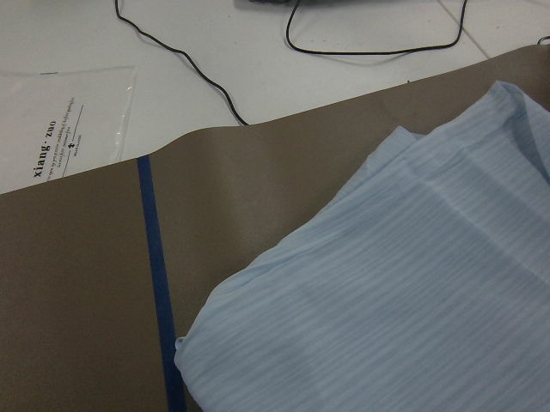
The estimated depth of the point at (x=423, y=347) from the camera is 23.2 cm.
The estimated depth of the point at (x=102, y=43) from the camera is 57.9 cm.
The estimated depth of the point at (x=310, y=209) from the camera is 28.7 cm.
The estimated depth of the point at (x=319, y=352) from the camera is 23.6 cm.
